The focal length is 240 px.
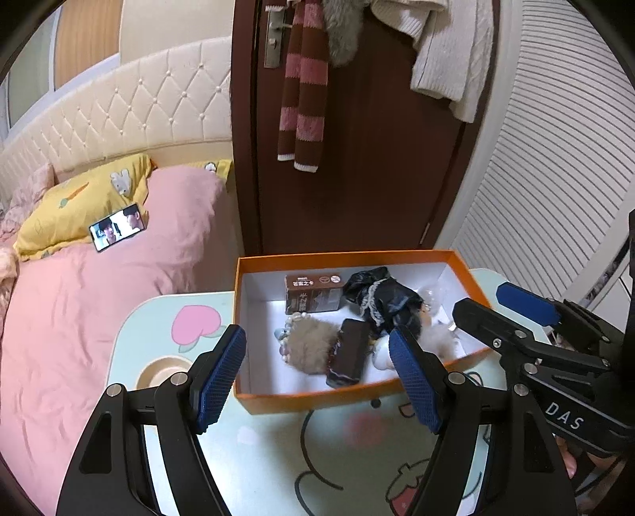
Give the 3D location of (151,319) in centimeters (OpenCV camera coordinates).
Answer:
(-19.2, 6.2, 23.3)

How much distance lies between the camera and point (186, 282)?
1.490 ft

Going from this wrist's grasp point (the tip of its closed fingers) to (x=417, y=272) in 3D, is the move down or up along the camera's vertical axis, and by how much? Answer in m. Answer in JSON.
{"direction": "up", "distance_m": 0.028}

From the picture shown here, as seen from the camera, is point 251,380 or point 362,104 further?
point 362,104

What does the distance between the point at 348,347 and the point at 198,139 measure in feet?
2.487

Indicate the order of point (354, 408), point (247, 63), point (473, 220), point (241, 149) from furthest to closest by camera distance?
1. point (473, 220)
2. point (241, 149)
3. point (247, 63)
4. point (354, 408)

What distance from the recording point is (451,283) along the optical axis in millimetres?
264

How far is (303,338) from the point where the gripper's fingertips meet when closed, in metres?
0.067

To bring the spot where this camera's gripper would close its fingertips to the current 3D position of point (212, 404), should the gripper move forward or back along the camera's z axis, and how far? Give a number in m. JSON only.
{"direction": "back", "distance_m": 0.062}

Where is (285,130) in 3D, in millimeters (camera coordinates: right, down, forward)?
(-78, -358, 570)

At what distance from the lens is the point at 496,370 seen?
0.709 ft

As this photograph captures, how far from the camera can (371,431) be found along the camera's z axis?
17.4 cm

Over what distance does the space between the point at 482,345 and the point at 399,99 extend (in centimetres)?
68.9

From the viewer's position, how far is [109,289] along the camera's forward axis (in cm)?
36.4

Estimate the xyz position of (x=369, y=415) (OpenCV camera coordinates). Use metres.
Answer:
(0.049, 0.134, 0.186)

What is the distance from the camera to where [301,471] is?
145 millimetres

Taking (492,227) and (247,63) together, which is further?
(492,227)

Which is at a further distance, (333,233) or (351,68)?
(333,233)

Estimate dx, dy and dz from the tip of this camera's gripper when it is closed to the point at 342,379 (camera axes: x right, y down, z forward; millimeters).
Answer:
(21, 53, 44)

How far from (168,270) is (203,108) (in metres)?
0.506

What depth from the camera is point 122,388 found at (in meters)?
0.062

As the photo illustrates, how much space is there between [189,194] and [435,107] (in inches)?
30.44

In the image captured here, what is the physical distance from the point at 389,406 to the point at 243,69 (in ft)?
2.566

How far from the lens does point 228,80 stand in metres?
0.511

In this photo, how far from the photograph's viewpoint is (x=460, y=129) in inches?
24.46

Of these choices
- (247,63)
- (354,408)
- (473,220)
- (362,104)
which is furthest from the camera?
(473,220)

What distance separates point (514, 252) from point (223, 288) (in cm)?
88.7
